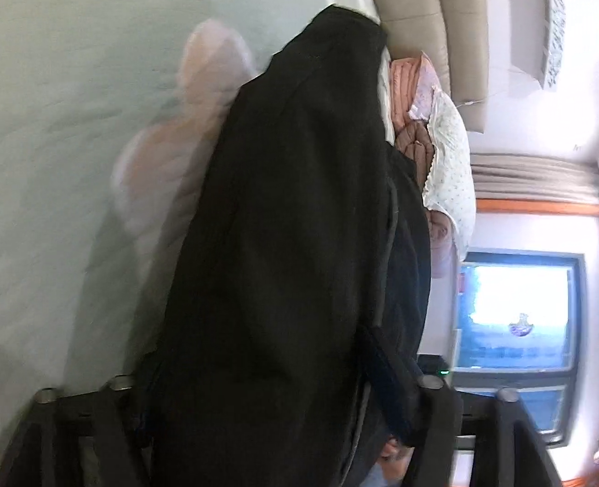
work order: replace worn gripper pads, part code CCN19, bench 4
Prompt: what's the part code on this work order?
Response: CCN19

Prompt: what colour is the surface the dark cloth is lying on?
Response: it's a pale, greyish green with a pinkish patch.

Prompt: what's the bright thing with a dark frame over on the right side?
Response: it looks like a window with a dark frame and light coming through.

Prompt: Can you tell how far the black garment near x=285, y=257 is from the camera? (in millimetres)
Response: The camera is 93 millimeters from the black garment near x=285, y=257.

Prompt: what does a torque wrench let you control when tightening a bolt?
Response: how much torque you put on it

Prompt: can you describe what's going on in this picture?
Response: the view is turned sideways and shows a room with a big piece of dark fabric lying across a pale green surface with a lighter pinkish shape on it. black gripper fingers reach in from the bottom edge, by the fabric. further back there's some piled-up bedding or cloth, a curtain and a bright window.

